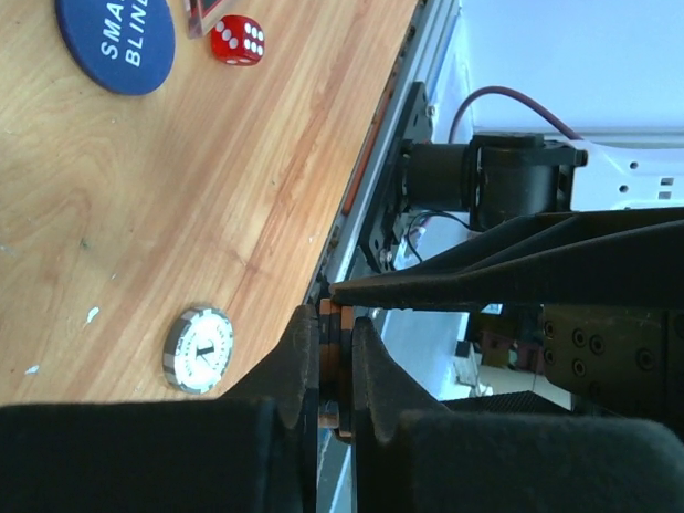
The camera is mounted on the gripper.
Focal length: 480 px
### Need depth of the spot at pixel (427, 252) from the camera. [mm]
547 millimeters

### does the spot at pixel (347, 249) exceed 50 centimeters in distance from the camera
no

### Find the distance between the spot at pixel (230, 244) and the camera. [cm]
24.1 centimeters

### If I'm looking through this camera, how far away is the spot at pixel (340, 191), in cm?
35.2 centimeters

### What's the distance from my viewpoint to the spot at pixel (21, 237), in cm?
14.6 centimeters

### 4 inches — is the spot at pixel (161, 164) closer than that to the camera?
no

